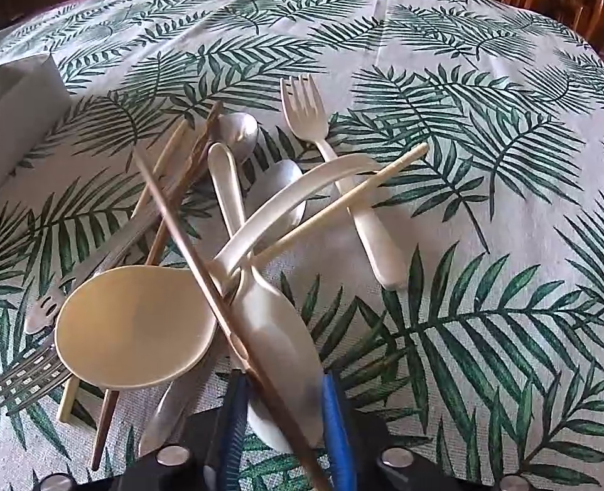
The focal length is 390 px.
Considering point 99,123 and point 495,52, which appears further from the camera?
point 495,52

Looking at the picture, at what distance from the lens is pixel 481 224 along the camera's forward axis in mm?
184

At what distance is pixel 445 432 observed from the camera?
0.123 metres

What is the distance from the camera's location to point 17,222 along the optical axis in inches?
7.85

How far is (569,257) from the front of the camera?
17.0 cm

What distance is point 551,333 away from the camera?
0.144 metres

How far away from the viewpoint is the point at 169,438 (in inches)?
4.92

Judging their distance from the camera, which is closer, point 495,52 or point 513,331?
point 513,331

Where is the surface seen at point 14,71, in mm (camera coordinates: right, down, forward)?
(-273, -180, 270)

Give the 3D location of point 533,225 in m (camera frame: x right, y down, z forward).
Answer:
(0.126, -0.014, 0.184)

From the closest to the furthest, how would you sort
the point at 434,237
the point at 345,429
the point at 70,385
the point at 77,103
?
the point at 345,429
the point at 70,385
the point at 434,237
the point at 77,103

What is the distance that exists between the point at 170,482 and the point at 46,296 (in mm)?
144

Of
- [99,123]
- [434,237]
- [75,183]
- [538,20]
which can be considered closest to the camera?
[434,237]

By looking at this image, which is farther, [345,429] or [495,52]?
[495,52]

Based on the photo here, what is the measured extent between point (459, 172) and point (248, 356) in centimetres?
15.7

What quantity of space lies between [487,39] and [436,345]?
1.217 ft

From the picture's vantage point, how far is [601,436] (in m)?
0.113

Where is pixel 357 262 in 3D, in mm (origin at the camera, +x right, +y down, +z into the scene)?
(25, 7, 171)

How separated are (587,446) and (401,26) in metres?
0.398

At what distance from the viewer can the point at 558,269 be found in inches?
6.52

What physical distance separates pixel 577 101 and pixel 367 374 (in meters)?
0.333

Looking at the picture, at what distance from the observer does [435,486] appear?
0.210 ft

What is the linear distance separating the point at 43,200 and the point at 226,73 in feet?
0.559
